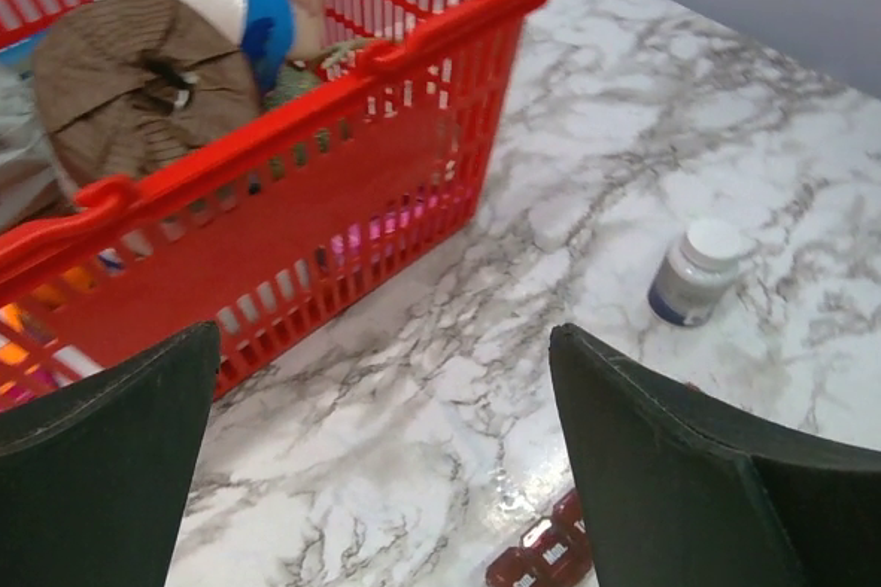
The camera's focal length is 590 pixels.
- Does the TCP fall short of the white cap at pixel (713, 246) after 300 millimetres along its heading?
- No.
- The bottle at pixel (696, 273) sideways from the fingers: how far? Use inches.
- 8 inches right.
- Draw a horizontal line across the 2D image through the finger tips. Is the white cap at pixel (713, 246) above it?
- Yes.
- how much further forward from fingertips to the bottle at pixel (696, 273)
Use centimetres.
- Roughly 18 centimetres.
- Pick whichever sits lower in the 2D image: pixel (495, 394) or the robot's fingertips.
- Pixel (495, 394).
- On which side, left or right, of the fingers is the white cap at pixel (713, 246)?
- Right.
